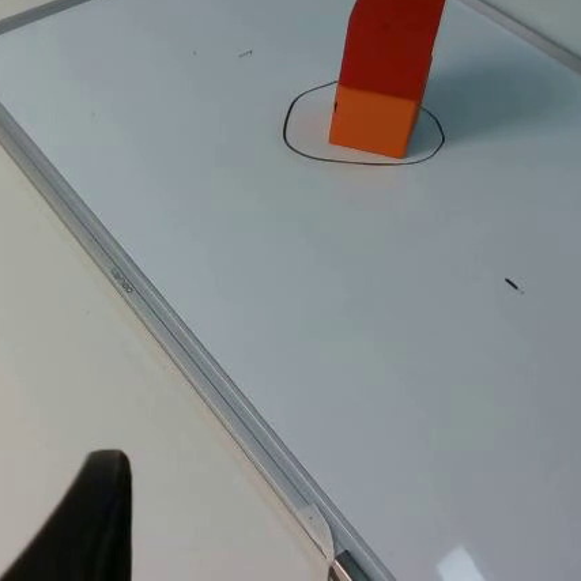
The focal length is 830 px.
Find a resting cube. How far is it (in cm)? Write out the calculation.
Position in the image: (395, 17)
Endpoints: (342, 55), (427, 74)
Size in the image = √((427 − 342)² + (74 − 55)²) = 87 px
Actual size ≈ 5.2 cm
Depth = focal length × actual size ÷ size in the image = 830 × 5.2 ÷ 87 = 49.6 cm
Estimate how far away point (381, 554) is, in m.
0.39
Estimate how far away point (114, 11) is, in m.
0.69
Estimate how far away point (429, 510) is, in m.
0.40
